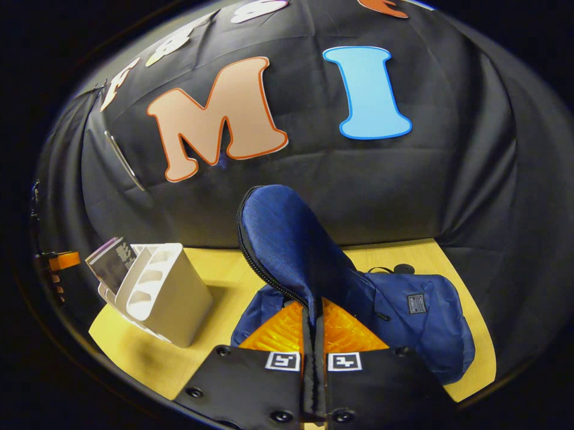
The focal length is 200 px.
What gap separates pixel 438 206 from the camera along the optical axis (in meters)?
0.374

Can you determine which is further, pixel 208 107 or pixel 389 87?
pixel 208 107

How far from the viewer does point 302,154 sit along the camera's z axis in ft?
1.304

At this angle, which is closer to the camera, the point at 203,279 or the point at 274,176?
the point at 274,176

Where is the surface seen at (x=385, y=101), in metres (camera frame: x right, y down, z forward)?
(0.189, -0.273, 0.291)

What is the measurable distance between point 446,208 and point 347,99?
0.388 meters

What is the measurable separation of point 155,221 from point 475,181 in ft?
3.506

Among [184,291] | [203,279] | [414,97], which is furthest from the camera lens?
[203,279]

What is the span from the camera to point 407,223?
1.387ft

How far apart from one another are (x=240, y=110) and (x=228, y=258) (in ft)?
1.673

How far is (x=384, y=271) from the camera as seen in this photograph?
0.399m

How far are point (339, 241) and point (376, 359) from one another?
1.513ft

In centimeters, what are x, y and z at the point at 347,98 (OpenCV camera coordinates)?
(11.1, -27.5, 31.0)

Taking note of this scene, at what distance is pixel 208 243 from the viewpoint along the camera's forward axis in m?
0.636

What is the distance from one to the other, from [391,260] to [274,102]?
0.512m

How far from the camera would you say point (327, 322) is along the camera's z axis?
0.326 feet

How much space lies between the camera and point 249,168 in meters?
0.442

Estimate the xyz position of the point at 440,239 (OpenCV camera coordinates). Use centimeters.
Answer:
(43.7, 7.8, 41.5)

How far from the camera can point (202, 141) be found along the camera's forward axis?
16.68 inches

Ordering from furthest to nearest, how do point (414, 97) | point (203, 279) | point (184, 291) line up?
point (203, 279) > point (184, 291) > point (414, 97)

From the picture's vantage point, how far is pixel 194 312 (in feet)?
1.228

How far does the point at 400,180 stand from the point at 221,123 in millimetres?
445
